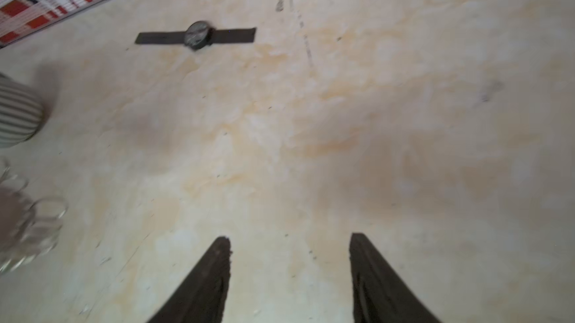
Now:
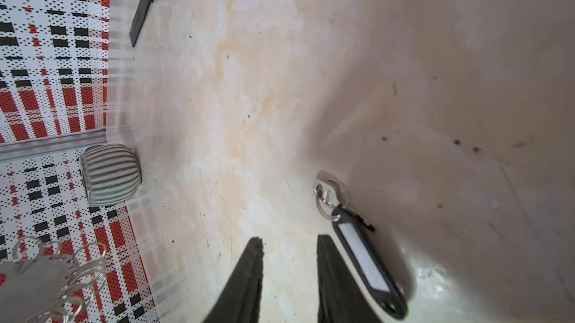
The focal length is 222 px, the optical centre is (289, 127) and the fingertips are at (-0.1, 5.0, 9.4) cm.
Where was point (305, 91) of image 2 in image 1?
[262, 189]
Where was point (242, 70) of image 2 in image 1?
[231, 149]
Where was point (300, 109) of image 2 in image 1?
[254, 195]
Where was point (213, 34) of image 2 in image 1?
[223, 114]
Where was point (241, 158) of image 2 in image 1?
[194, 196]
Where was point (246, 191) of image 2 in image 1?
[181, 220]
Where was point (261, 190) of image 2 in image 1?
[196, 225]
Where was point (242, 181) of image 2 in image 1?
[182, 212]
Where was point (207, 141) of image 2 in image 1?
[167, 166]
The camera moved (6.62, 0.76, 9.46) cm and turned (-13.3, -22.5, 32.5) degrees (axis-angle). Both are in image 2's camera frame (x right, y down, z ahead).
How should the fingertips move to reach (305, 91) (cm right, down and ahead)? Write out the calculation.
In image 1: (262, 189)
Lens distortion: small
Without the rotation = (262, 189) rotated by (13.3, 22.5, -32.5) degrees = (370, 120)
Parallax in x = 370 - 305 = 65 px
Pixels from centre = 370 - 289 = 81 px
Depth = (focal length * move right - pixels from centre * move ahead) / parallax = (222 * 6.62 - 81 * 9.46) / 65 = (1469.64 - 766.26) / 65 = 703.38 / 65 = 10.8 cm
Right of the camera ~ 0.8 cm
Down from the camera ~ -1.6 cm
From the fingertips = (right, down, depth) - fingertips = (0.8, -1.6, 10.8) - (-0.1, 5.0, 9.4) = (0.9, -6.6, 1.4) cm
If I closed now, would that point be between the fingertips? no
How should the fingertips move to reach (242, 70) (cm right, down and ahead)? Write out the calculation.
In image 1: (231, 149)
Lens distortion: small
Without the rotation = (231, 149) rotated by (13.3, 22.5, -32.5) degrees = (322, 102)
Parallax in x = 322 - 242 = 80 px
Pixels from centre = 322 - 289 = 33 px
Depth = (focal length * move right - pixels from centre * move ahead) / parallax = (222 * 6.62 - 33 * 9.46) / 80 = (1469.64 - 312.18) / 80 = 1157.46 / 80 = 14.5 cm
Right of the camera ~ -3.1 cm
Down from the camera ~ -3.5 cm
From the fingertips = (right, down, depth) - fingertips = (-3.1, -3.5, 14.5) - (-0.1, 5.0, 9.4) = (-3.0, -8.5, 5.1) cm
If I closed now, would that point be between the fingertips? no
